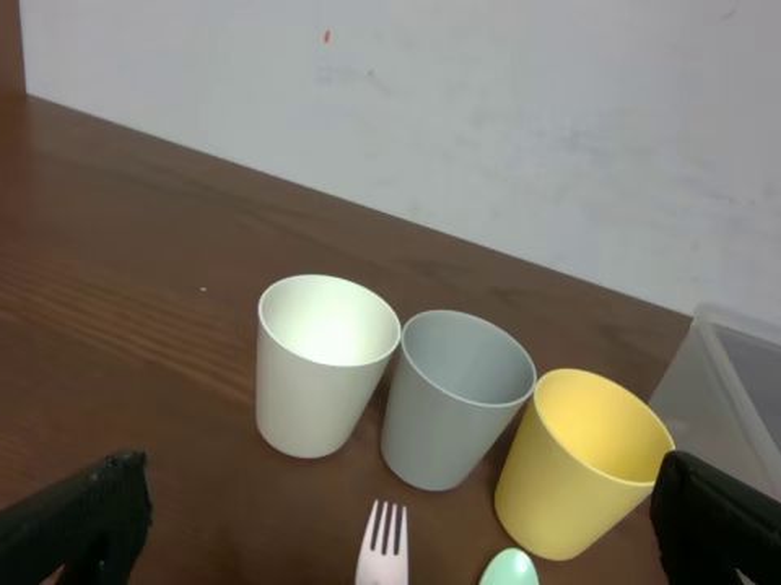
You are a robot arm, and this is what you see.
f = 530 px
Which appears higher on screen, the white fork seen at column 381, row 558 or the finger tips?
The finger tips.
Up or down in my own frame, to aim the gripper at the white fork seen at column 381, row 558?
Down.
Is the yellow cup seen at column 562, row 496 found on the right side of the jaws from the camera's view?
Yes.
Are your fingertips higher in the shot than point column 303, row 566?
Yes.
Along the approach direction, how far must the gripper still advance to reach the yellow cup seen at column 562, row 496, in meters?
About 0.115 meters.
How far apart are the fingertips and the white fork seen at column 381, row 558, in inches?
About 7.5 inches.
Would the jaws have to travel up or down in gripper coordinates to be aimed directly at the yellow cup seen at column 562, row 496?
Down.
